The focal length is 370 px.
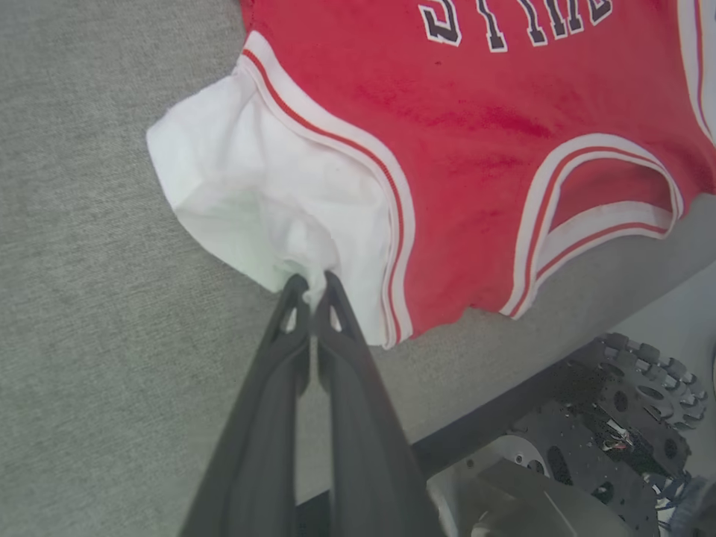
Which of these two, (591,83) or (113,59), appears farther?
(591,83)

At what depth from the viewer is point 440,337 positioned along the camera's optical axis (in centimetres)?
19.1

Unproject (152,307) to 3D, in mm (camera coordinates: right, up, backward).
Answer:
(-82, -16, -141)

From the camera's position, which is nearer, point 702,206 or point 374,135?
point 374,135

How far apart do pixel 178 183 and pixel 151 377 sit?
78 millimetres

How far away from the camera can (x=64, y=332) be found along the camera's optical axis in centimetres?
13.0

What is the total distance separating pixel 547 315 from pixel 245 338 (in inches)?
6.83

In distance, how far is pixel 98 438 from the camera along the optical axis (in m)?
0.13

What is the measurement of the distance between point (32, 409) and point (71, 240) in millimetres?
65

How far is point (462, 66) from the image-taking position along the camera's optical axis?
0.19 m

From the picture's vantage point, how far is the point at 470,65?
0.639 feet

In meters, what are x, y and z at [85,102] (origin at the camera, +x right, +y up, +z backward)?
(-0.111, 0.068, -0.136)

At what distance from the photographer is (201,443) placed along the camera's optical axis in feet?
0.49

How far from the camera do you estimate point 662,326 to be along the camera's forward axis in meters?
0.77

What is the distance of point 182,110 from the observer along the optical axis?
140mm

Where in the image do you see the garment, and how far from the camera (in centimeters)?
(465, 149), 18.3 centimeters

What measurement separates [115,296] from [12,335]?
3.8 centimetres
